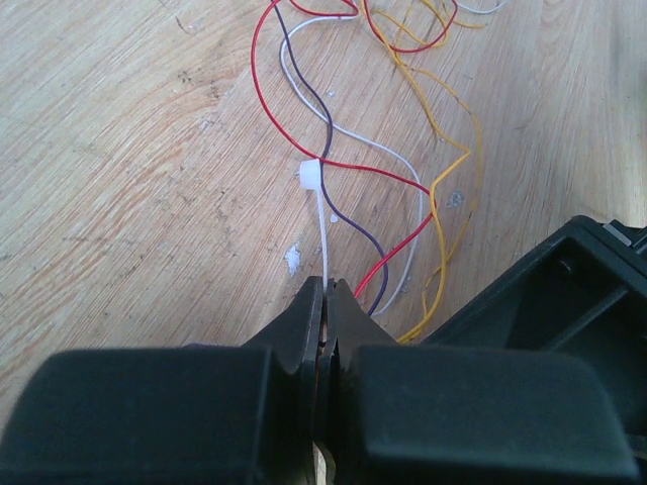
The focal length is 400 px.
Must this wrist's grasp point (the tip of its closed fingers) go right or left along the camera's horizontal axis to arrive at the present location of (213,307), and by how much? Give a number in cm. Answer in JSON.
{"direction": "left", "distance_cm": 4.6}

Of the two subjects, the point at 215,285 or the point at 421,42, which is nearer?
the point at 215,285

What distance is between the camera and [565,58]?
35.5 centimetres

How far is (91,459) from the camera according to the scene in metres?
0.03

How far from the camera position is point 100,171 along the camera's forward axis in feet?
0.66

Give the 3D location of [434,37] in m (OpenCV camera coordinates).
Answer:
(0.089, -0.165, 0.315)

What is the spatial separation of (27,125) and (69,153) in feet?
0.08

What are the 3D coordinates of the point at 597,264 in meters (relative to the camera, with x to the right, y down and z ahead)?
(0.081, 0.006, 0.115)

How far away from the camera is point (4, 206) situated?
0.600ft

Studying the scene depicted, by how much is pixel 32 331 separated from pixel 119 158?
0.307ft

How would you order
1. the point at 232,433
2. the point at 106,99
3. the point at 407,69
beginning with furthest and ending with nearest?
the point at 407,69, the point at 106,99, the point at 232,433

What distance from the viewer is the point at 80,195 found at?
7.64 inches

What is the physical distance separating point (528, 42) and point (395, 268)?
26.9cm

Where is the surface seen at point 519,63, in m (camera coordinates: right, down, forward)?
(0.166, -0.154, 0.332)

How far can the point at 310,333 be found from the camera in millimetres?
90

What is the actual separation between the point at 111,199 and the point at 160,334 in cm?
7.4

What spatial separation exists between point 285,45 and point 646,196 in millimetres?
301

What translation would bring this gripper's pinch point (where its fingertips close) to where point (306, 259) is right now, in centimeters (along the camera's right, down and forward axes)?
(-0.3, -1.0, 6.3)

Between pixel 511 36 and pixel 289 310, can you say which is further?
pixel 511 36

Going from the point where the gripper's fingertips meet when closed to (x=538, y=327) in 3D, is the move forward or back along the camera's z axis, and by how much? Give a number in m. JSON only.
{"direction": "back", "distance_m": 0.032}

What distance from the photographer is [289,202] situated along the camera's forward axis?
223 mm

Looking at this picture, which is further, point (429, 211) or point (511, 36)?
point (511, 36)

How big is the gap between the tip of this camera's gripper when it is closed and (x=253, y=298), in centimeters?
5.6

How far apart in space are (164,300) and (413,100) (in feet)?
0.70

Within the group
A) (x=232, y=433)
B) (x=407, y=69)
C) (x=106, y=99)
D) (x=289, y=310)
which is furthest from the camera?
(x=407, y=69)

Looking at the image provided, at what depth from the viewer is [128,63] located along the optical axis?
0.23 m

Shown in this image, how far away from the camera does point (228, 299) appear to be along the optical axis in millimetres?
193
